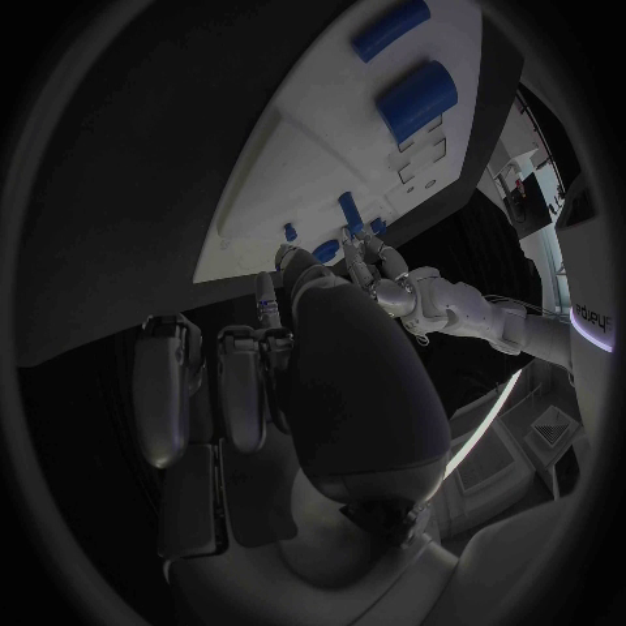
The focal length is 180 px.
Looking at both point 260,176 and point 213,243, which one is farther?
point 213,243

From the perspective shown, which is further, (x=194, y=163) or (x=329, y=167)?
(x=329, y=167)

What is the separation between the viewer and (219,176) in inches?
4.50

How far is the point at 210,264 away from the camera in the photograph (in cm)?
20.3

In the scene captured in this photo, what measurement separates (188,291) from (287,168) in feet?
0.713

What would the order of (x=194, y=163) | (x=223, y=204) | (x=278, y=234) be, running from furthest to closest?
1. (x=278, y=234)
2. (x=223, y=204)
3. (x=194, y=163)

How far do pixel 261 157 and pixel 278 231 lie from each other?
94 mm

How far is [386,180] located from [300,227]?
13.3cm

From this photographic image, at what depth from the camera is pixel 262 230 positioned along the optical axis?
173mm

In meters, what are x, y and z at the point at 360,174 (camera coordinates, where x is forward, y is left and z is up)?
(0.175, -0.060, 0.128)

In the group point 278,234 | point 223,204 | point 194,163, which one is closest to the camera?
point 194,163

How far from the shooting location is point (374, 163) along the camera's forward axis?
0.166 m

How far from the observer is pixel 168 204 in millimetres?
107

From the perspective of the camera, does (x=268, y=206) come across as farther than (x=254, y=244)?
No

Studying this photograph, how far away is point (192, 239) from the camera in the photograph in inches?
6.14

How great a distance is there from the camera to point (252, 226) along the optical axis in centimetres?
15.8

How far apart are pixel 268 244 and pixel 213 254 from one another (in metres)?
0.076

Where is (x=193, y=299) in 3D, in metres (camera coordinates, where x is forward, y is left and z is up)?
(0.268, 0.199, 0.018)

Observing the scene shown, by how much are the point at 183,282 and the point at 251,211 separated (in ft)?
0.490

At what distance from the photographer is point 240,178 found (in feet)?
0.364

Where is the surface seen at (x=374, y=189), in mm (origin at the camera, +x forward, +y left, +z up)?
(216, -94, 139)

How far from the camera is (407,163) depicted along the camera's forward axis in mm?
151

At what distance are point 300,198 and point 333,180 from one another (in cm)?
3.5
